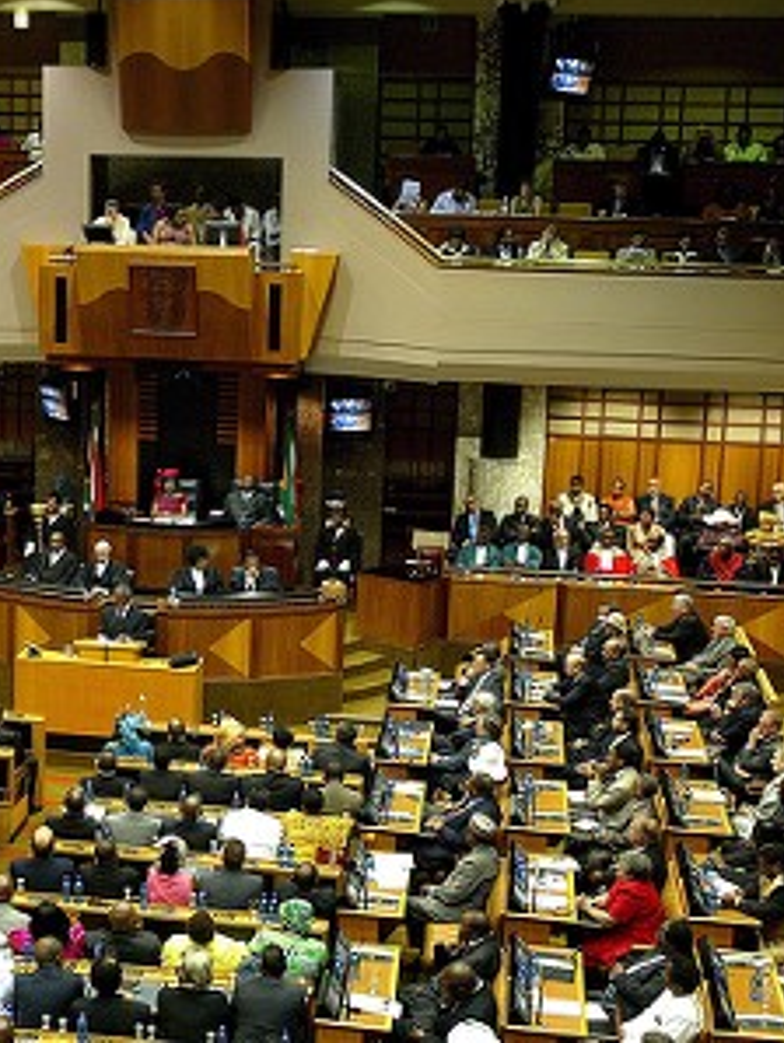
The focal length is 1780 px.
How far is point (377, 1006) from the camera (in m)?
9.77
